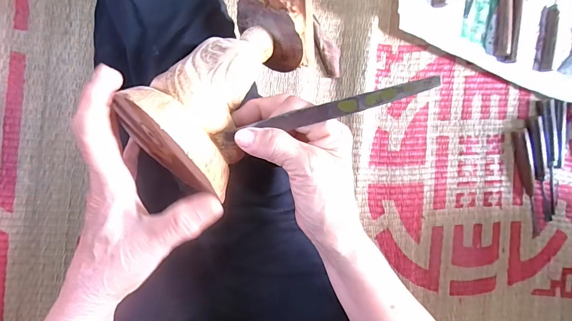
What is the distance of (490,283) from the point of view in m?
0.543

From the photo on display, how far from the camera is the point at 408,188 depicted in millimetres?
518

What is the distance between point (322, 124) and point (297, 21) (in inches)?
4.01

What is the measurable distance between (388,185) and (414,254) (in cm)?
11.5

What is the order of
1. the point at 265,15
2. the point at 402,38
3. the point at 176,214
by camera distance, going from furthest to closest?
the point at 402,38 > the point at 265,15 > the point at 176,214

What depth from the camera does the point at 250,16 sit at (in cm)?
30.8

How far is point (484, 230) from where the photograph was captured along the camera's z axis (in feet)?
1.767

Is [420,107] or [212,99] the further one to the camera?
[420,107]

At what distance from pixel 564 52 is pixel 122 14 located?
63.6 cm

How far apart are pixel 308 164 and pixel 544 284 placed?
55.6 cm

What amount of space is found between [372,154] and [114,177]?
0.378m

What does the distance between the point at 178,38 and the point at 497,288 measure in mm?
591

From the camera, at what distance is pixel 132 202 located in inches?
8.95

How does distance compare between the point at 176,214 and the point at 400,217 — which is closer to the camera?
the point at 176,214

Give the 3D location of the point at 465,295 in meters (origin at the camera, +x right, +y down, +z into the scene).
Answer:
(0.285, 0.215, 0.536)

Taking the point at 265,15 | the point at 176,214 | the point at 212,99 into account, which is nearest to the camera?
the point at 176,214

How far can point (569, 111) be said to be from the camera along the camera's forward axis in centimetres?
54.3

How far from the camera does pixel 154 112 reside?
8.87 inches

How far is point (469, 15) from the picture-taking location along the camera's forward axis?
515mm

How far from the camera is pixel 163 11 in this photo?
1.034 feet

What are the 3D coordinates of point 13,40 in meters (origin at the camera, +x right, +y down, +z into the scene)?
(-0.342, -0.151, 0.425)

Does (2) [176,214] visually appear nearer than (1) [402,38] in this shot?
Yes

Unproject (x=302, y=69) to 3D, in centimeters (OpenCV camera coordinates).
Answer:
(2.3, -13.0, 48.5)
